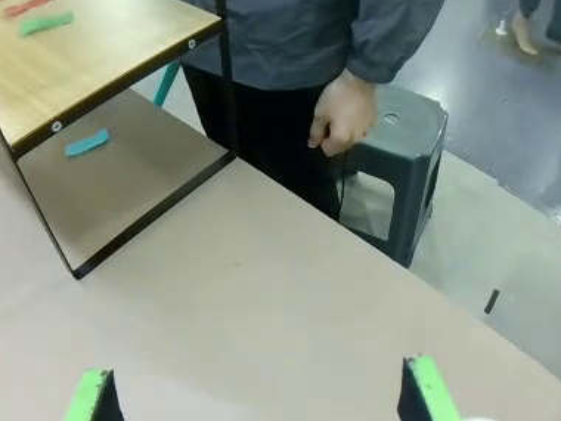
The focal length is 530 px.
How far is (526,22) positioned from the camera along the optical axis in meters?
2.195

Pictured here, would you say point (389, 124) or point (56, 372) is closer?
point (56, 372)

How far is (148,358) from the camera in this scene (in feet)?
1.323

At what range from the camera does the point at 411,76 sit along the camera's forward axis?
6.861ft

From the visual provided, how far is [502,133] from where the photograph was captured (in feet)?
6.175

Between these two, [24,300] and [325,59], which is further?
[325,59]

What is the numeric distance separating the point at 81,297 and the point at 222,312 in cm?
12.5

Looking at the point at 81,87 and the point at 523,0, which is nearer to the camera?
the point at 81,87

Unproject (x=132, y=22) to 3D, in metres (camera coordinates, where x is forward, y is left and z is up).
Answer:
(0.420, 0.124, 0.160)

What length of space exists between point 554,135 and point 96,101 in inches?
77.12

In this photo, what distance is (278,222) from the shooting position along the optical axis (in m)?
0.493

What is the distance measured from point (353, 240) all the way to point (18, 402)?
32.3 centimetres

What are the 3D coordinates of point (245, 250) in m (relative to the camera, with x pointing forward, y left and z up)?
(0.472, 0.031, -0.036)

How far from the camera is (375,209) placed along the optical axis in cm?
154.4

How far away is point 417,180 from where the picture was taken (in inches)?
50.14

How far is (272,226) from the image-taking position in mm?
490

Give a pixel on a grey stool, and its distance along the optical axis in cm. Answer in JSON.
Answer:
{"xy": [400, 173], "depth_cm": 126.0}

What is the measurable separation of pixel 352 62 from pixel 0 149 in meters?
0.441
